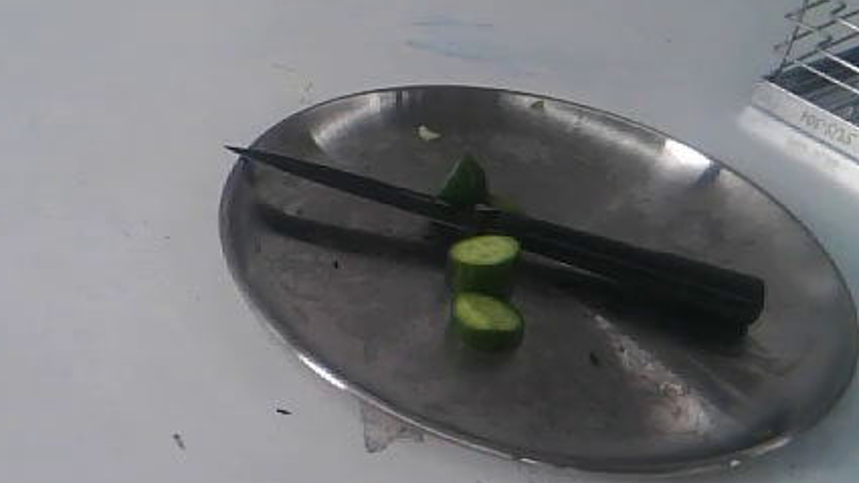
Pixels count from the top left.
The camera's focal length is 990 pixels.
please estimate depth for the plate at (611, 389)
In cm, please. 37.8 centimetres
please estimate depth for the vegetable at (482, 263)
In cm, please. 39.9 centimetres
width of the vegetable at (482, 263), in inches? 1.0 inches
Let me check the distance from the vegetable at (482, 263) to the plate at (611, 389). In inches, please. 2.7 inches
